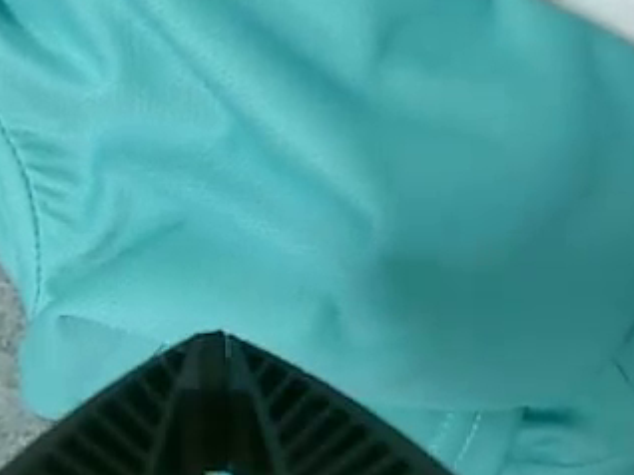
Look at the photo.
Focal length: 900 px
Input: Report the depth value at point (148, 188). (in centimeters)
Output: ~20.0cm
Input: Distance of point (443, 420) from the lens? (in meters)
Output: ~0.215m
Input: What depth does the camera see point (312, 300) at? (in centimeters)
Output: ~18.4cm
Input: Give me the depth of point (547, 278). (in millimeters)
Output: ~194mm
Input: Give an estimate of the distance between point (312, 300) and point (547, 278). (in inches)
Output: ~2.0in
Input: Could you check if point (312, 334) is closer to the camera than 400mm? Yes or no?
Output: yes
